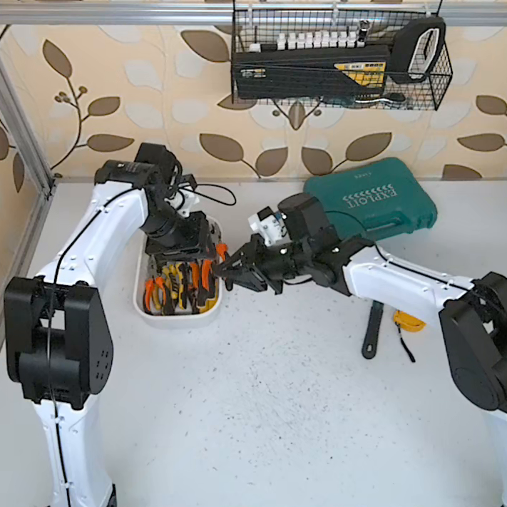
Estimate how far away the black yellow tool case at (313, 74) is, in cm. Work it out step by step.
Endpoints: (313, 48), (313, 100)
True size ~ 8.5 cm
Size in the image = 100 - 48 = 52 px
Focal length ~ 520 px
Distance = focal length * true size / size in the image = 520 * 8.5 / 52 = 85.0 cm
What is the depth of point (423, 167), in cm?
122.7
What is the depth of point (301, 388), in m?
0.916
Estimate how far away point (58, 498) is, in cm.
63.1
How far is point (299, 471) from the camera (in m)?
0.834
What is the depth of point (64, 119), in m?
1.131
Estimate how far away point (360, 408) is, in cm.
89.4
